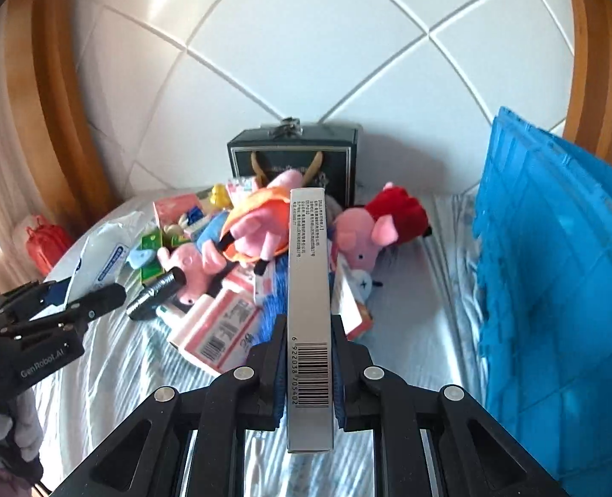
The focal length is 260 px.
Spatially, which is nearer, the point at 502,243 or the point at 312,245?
the point at 312,245

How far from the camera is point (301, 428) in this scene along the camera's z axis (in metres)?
0.077

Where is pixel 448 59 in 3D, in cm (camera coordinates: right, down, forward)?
(33.1, -44.5, 42.9)

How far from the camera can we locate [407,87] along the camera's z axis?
50.2 centimetres

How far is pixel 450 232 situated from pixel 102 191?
107.0 centimetres

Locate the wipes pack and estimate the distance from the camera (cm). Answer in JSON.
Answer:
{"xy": [101, 257], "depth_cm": 13.3}

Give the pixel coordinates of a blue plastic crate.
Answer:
(570,282)

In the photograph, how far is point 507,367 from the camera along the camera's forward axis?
17.2cm

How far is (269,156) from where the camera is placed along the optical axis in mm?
524

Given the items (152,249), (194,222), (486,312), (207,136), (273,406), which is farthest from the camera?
(207,136)

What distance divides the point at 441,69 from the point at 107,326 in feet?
2.985

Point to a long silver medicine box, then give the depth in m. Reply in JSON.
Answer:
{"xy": [308, 304], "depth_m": 0.103}

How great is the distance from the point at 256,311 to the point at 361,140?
1.606 feet

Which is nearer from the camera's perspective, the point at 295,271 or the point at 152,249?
the point at 295,271

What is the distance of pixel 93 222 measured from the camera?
77.1cm

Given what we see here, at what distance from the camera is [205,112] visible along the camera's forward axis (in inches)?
23.86

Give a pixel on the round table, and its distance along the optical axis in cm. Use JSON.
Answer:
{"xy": [101, 368], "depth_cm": 32.2}

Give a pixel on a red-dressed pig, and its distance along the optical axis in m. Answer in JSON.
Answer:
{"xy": [382, 223], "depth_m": 0.411}

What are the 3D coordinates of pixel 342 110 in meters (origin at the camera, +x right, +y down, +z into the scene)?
(0.087, -0.334, 0.572)

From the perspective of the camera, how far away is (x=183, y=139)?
664mm

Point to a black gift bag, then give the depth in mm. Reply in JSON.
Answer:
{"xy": [293, 159], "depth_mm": 520}

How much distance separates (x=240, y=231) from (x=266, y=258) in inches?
1.99

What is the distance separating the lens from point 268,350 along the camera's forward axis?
8.8 centimetres
